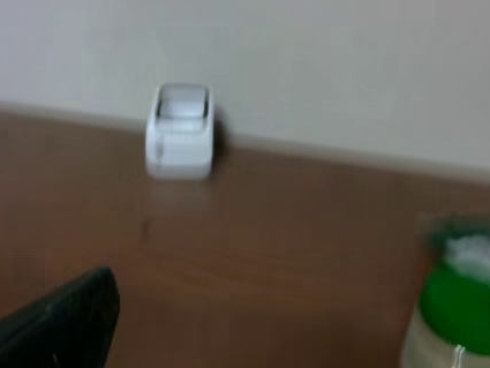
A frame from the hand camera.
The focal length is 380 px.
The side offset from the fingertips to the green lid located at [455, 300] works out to 10 centimeters to the right.
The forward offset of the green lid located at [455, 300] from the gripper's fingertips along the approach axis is 11 centimeters.
